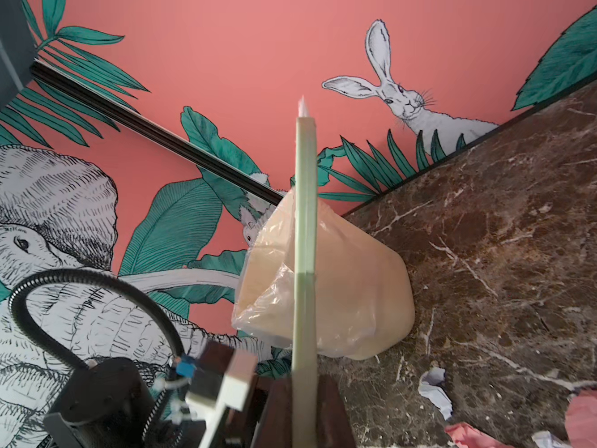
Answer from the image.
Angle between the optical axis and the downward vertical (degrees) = 73
